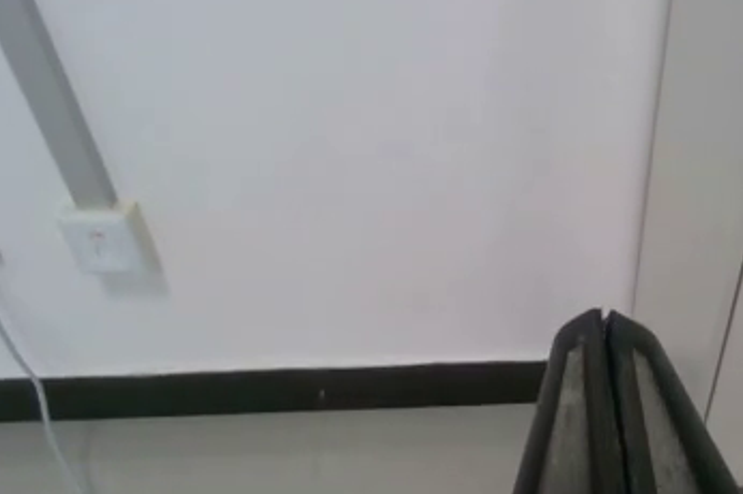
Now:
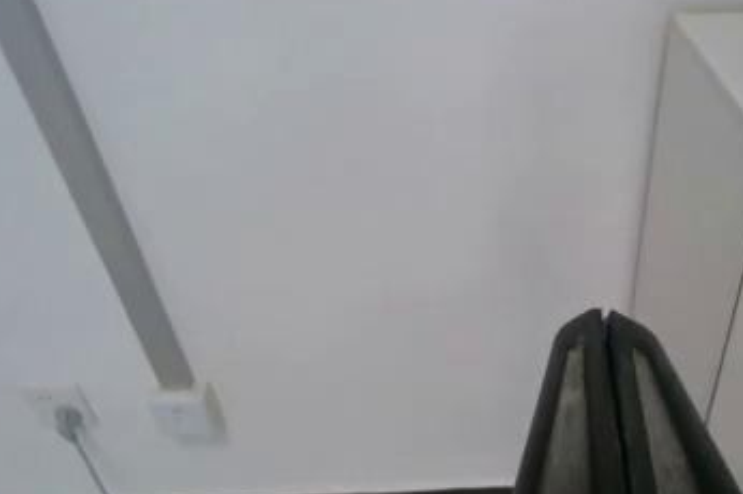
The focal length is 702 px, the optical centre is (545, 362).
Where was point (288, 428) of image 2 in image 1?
[237, 271]
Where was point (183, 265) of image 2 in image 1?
[93, 17]
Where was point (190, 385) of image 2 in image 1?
[111, 203]
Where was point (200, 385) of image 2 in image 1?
[125, 205]
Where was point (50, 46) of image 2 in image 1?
out of view
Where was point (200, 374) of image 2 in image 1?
[124, 190]
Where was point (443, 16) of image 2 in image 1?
out of view
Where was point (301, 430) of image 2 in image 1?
[253, 275]
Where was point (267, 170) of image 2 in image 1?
out of view
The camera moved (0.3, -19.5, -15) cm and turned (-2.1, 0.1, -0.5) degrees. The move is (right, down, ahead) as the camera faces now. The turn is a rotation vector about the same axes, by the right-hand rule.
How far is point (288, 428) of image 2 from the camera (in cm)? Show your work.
Match in image 1: (237, 271)
Lens distortion: small
Without the rotation = (237, 271) rotated by (2.1, -0.1, 0.5) degrees = (235, 242)
Disparity in y = 242 − 428 = -186 px
Pixels from centre = 242 − 362 = -120 px
Depth = (focal length × move down − pixels from centre × move ahead) / disparity = (702 × (-19.5) − (-120) × (-15)) / (-186) = (-13689 − 1800) / (-186) = -15489 / (-186) = 83.3 cm
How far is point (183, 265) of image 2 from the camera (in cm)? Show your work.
Match in image 1: (93, 17)
Lens distortion: small
Without the rotation = (93, 17) rotated by (2.1, -0.1, 0.5) degrees = (86, -20)
Disparity in y = -20 − 265 = -285 px
Pixels from centre = -20 − 362 = -382 px
Depth = (focal length × move down − pixels from centre × move ahead) / disparity = (702 × (-19.5) − (-382) × (-15)) / (-285) = (-13689 − 5730) / (-285) = -19419 / (-285) = 68.1 cm
